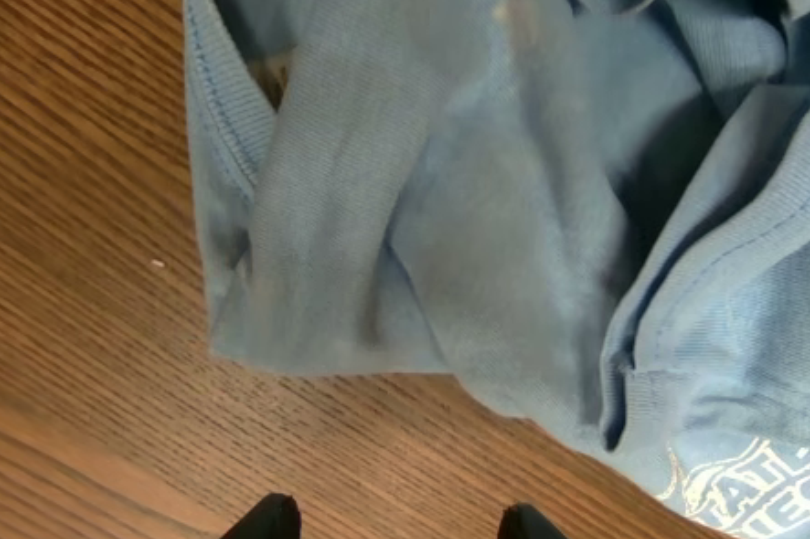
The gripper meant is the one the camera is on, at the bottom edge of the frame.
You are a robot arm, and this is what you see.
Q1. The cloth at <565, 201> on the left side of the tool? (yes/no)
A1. no

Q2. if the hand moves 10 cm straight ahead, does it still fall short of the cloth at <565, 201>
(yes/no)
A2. no

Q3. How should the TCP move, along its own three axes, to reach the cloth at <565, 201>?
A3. 4.0 cm right / 3.5 cm up / 6.8 cm forward

